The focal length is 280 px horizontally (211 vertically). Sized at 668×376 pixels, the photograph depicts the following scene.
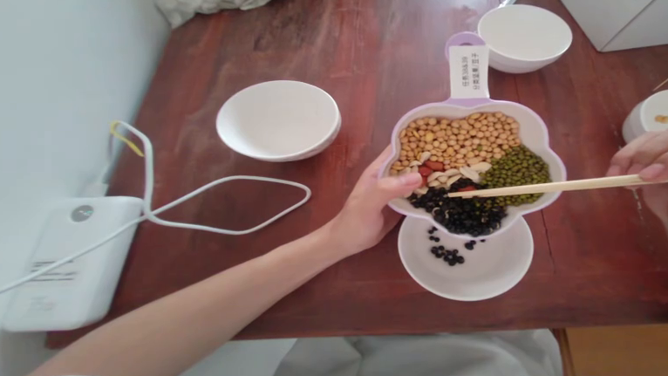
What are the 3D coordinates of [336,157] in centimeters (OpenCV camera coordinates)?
(0.2, -4.8, 34.0)

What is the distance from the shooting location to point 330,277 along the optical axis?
31.5 centimetres

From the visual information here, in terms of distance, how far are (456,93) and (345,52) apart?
0.261 metres

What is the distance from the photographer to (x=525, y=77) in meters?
0.300

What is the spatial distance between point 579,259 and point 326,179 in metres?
0.299

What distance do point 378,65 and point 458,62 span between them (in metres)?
0.212

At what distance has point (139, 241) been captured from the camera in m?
0.377

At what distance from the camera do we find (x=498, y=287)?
0.219 m

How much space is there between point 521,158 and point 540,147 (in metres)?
0.019

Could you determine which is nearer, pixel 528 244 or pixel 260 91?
pixel 528 244

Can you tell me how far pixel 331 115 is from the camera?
0.286 m

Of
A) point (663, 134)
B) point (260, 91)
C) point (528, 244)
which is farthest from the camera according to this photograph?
point (260, 91)

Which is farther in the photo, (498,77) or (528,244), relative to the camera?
(498,77)

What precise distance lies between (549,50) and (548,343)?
548mm

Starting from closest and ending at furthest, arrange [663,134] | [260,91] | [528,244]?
[663,134] < [528,244] < [260,91]

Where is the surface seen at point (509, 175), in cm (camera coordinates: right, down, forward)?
(14.0, -1.1, 19.7)

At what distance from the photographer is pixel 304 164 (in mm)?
349

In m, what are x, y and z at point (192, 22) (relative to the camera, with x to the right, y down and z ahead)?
(-0.199, -0.317, 0.441)

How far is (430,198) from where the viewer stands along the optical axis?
225 millimetres

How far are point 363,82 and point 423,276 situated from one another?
31.0 cm

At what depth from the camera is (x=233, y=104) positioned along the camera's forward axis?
12.11 inches

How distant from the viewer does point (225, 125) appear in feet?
1.007
